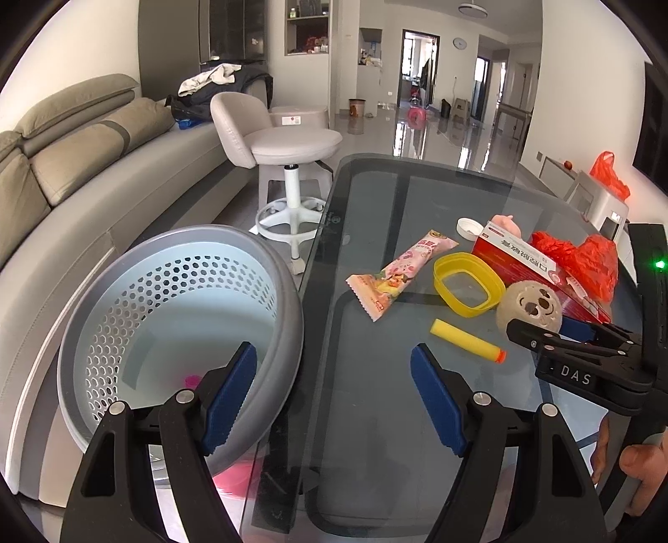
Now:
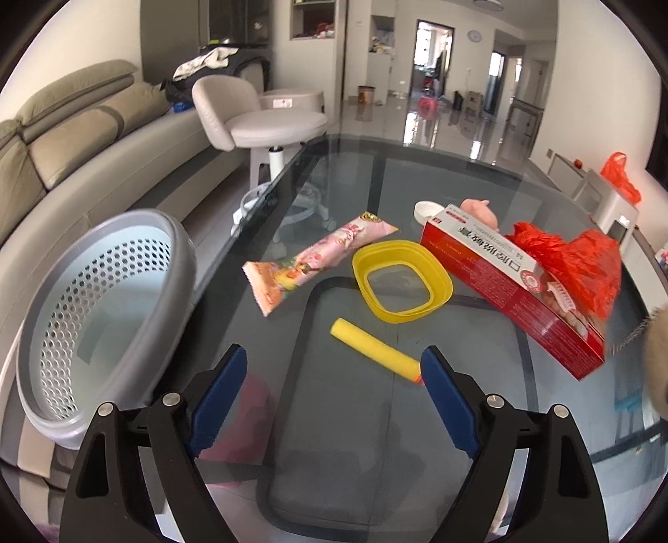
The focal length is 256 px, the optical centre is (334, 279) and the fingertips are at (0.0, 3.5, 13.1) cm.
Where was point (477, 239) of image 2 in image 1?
[515, 249]
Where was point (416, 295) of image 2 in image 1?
[477, 294]
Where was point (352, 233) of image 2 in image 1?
[431, 248]
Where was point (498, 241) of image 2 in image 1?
[528, 249]
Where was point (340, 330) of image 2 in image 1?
[439, 328]
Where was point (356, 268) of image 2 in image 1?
[436, 276]
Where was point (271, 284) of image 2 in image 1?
[377, 293]
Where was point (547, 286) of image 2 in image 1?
[566, 281]
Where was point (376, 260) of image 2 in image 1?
[445, 269]
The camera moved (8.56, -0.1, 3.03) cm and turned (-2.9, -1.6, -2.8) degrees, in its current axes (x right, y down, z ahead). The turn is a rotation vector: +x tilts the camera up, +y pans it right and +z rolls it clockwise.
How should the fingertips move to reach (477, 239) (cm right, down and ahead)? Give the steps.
In image 1: (515, 249)
Lens distortion: too large to triangulate
Estimated depth ≈ 19.2 cm
Right of the camera ≈ 12.2 cm
Down from the camera ≈ -3.4 cm
Offset = (right, down, depth) - fingertips = (12.2, -3.4, 19.2) - (0.0, 3.5, 13.1) = (12.2, -6.9, 6.1) cm
Is that point where the fingertips would close? no
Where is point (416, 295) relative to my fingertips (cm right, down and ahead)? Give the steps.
In image 1: (477, 294)
Lens distortion: too large to triangulate
Estimated depth ≈ 19.6 cm
Right of the camera ≈ 6.6 cm
Down from the camera ≈ 1.2 cm
Offset = (right, down, depth) - fingertips = (6.6, 1.2, 19.6) - (0.0, 3.5, 13.1) = (6.6, -2.3, 6.5) cm
Is that point where the fingertips would close? no
